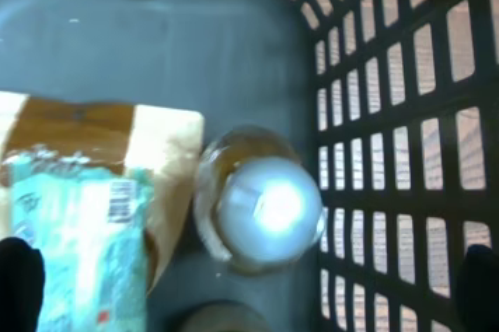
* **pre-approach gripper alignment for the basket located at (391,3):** 6.6 centimeters right / 2.3 centimeters up
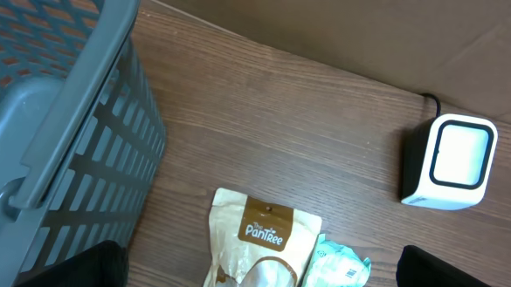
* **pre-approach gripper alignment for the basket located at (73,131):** 8.8 centimeters left / 2.4 centimeters up
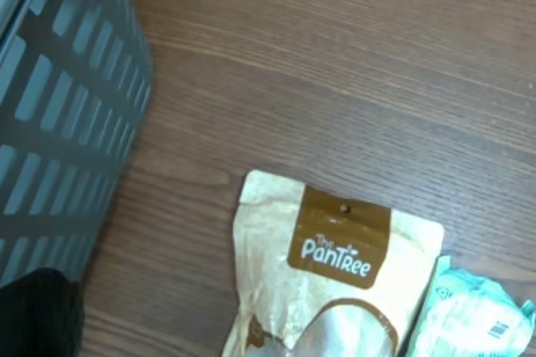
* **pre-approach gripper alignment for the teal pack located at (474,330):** 10.3 centimeters right / 22.9 centimeters down
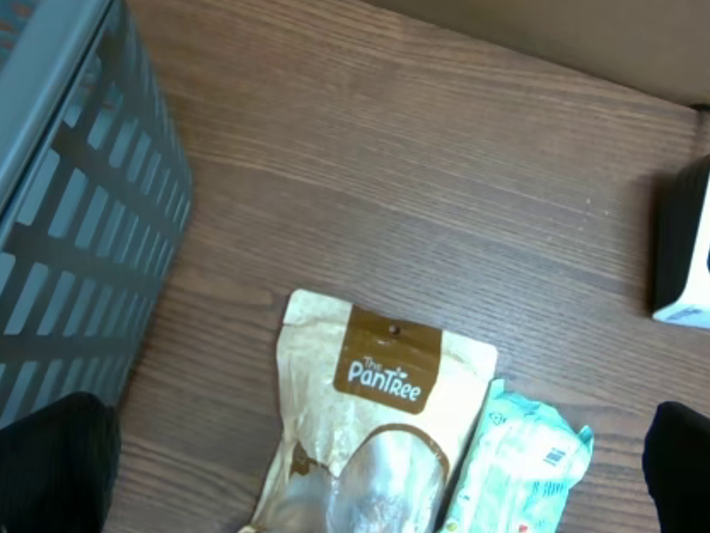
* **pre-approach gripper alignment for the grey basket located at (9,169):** 9.8 centimeters left / 2.2 centimeters up
